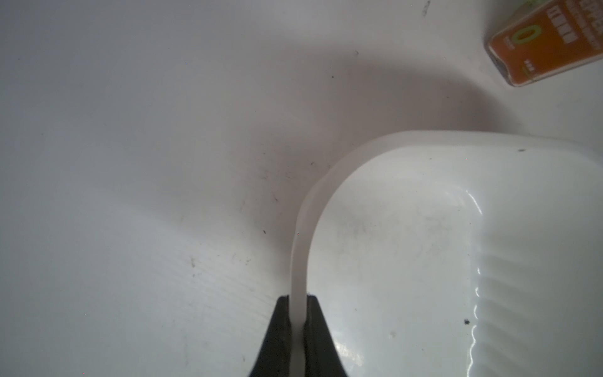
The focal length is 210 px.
> Camera-to-spice jar at (548,43) range? (Unit: mm) Format: JSON
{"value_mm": 127}
> How far does pixel (255,199) lie from the point of view of this shot? (Unit: mm) Format: JSON
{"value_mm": 140}
> Say how far the spice jar at (548,43) is from pixel (482,54). (Unit: mm) Format: JSON
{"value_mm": 33}
> How far back from the lens is pixel (343,325)? (Unit: mm) Format: JSON
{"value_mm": 149}
> Pixel (482,54) is how far from the camera? (Unit: mm) Format: JSON
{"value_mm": 155}
> Work out how far pixel (531,119) is from pixel (324,269). (Unit: mm) Format: JSON
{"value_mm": 190}
> Quick one: depth of pixel (324,269)? (Unit: mm) Format: JSON
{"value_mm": 146}
> In this picture, how far from the camera is pixel (313,279)? (Unit: mm) Format: JSON
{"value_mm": 146}
